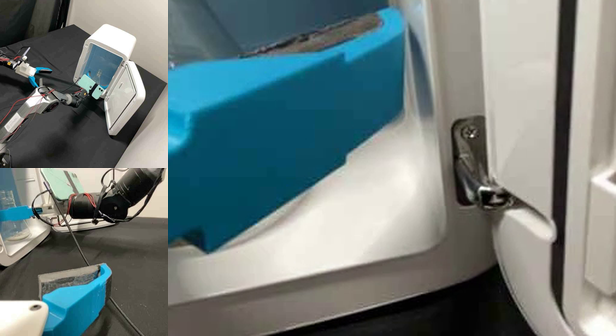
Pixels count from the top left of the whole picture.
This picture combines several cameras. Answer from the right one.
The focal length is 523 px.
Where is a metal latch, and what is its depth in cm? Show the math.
Position in the image: (478, 176)
Edges: (454, 123), (493, 210)
Apparent size = sqrt((493 - 454)^2 + (210 - 123)^2) = 95 px
Physical size: about 2.9 cm
Distance from the camera = focal length * physical size / apparent size = 523 * 2.9 / 95 = 16.0 cm
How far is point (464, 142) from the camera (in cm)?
16.6
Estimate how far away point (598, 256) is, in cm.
13.0
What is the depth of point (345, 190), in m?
0.22
